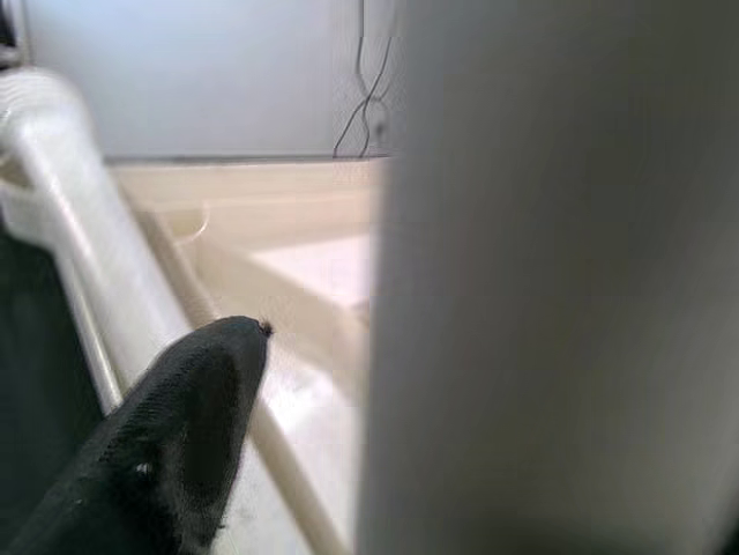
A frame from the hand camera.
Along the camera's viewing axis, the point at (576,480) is 2.4 in out.
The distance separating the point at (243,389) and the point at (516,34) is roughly 2.6 in.
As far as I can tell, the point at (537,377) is 2.1 in from the camera.
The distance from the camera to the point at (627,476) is 2.5 in.
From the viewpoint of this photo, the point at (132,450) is 2.4 in away.
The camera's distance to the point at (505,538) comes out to 2.3 in.
